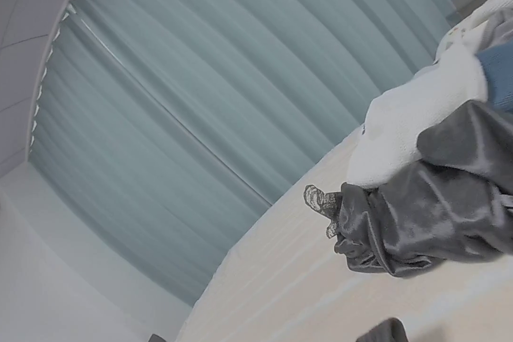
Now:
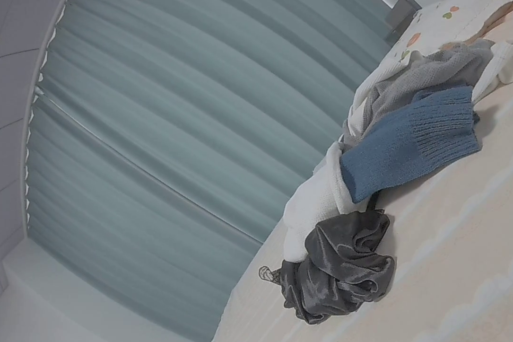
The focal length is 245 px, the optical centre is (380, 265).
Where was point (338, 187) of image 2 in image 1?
[478, 80]
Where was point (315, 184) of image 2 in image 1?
[433, 76]
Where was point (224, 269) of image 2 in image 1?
[227, 227]
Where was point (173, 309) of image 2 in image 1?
[165, 261]
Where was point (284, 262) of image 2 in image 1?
[347, 186]
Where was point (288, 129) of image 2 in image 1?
[328, 88]
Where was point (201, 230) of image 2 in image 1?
[211, 180]
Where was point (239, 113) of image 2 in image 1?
[278, 62]
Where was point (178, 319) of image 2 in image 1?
[167, 273]
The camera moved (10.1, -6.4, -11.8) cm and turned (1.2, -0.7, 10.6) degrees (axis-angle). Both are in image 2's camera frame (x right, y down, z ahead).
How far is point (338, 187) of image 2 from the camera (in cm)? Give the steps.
Match in image 1: (478, 80)
Lens distortion: too large to triangulate
Depth ~ 28.1 cm
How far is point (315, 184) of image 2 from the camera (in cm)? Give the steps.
Match in image 1: (433, 76)
Lens distortion: too large to triangulate
Depth ~ 31.2 cm
